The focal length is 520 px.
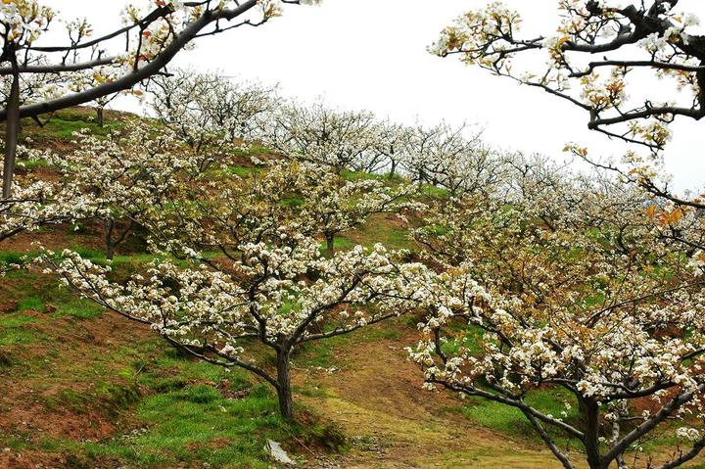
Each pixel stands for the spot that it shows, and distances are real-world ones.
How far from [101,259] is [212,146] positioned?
11.5 meters

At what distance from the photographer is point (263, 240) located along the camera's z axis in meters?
19.3

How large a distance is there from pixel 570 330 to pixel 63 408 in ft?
38.3

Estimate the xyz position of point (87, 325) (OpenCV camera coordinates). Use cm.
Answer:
(-961, 330, 1877)

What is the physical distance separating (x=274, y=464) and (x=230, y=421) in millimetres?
2469

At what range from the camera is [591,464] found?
9.63 meters

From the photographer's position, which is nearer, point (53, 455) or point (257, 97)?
point (53, 455)

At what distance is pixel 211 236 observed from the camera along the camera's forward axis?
17578 millimetres

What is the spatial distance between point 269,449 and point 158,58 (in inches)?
406

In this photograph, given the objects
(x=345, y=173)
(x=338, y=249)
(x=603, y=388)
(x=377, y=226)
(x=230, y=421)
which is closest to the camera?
(x=603, y=388)

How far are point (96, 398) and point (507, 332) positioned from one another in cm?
1060

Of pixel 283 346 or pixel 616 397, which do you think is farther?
pixel 283 346

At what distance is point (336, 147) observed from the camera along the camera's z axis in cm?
4409

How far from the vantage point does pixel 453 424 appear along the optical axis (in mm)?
19016

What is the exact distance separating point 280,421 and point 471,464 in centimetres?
534

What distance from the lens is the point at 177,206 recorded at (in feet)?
63.5

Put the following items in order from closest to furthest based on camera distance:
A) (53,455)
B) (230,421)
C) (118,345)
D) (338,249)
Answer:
(53,455), (230,421), (118,345), (338,249)

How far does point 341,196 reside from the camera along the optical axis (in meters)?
22.4

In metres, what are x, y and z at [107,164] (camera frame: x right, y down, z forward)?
(-11.26, -3.24, 23.73)

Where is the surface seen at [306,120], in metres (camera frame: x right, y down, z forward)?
(-4.68, -11.67, 53.12)

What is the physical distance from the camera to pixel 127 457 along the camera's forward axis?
35.5ft

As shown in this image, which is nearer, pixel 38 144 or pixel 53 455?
pixel 53 455

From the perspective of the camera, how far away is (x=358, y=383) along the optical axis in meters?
20.2
